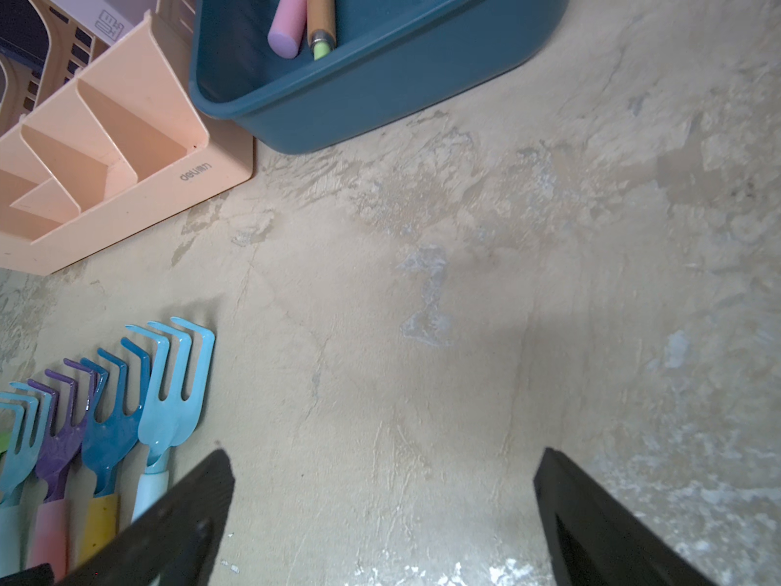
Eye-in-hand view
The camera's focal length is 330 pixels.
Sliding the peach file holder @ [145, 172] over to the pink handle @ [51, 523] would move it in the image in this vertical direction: down.
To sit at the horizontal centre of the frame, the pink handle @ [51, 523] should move right.
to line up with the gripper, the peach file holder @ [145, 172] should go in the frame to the right.
